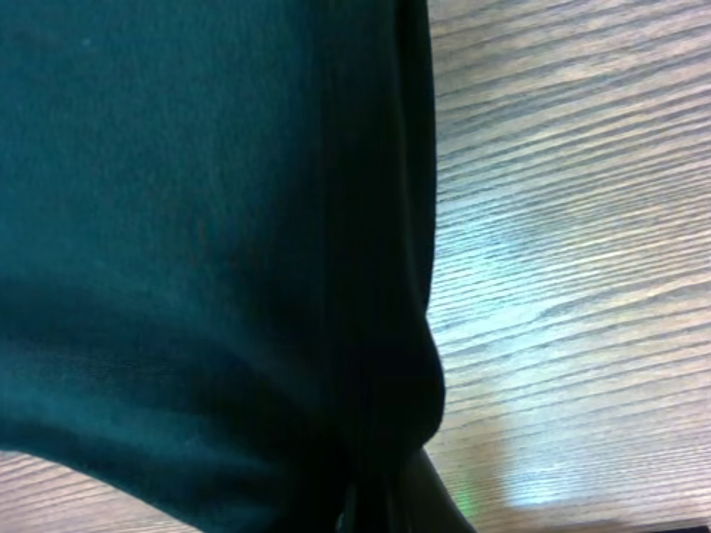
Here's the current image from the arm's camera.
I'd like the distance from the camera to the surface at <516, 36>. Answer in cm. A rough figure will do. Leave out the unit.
15
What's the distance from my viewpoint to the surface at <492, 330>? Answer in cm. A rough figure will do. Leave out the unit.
22
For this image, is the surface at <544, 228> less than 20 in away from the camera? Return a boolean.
True
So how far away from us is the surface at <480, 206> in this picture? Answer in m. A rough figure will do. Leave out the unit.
0.19
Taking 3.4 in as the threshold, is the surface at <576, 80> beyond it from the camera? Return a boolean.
True
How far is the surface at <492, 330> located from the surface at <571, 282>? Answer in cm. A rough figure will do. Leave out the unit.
4
